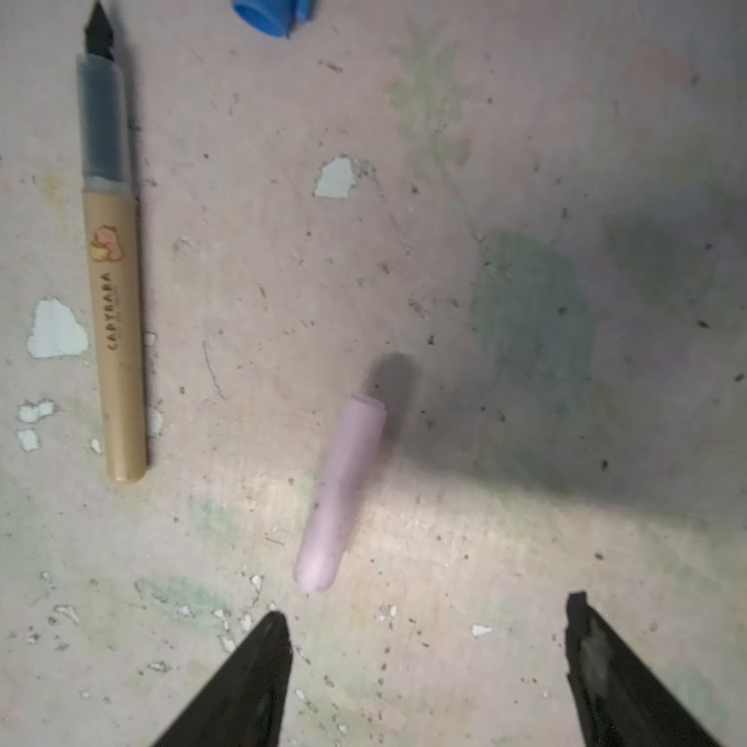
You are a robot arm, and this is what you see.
Q1. Compute the depth of the gold pen near [108, 193] in camera coordinates. Give it in cm.
A1. Estimated at 11.3 cm.

Q2. Which way should I jog the tool to line it up with the gold pen near [108, 193], left or right?
A2. Confirmed: left.

Q3. Tell me whether the gold pen near [108, 193] is above or below the gripper axis in the wrist view, and how far. Give it in cm.
A3. 8.1 cm up in the wrist view.

